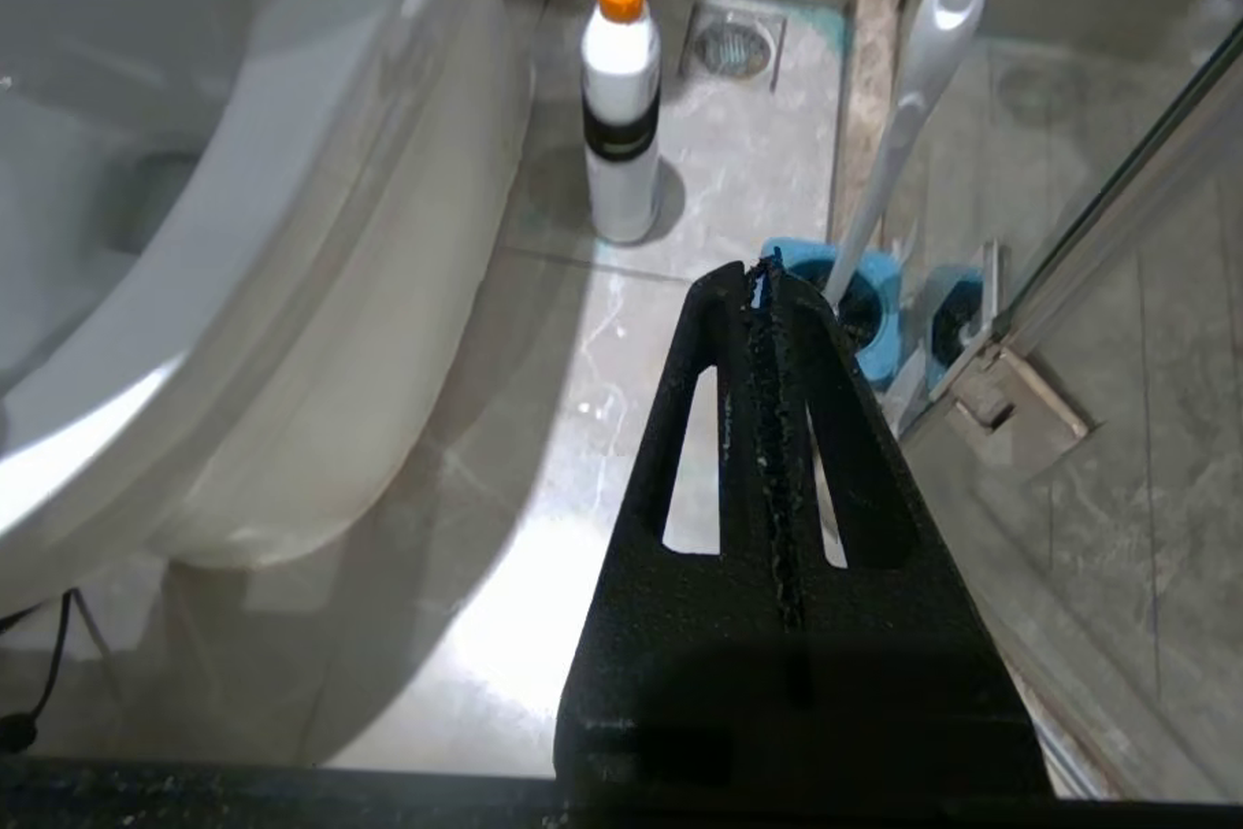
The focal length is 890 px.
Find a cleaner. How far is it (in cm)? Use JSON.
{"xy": [623, 104], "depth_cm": 65.5}
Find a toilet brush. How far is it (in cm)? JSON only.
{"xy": [917, 104], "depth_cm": 42.7}
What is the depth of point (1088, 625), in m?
0.684
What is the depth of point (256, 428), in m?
0.477
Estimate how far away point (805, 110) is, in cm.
90.5
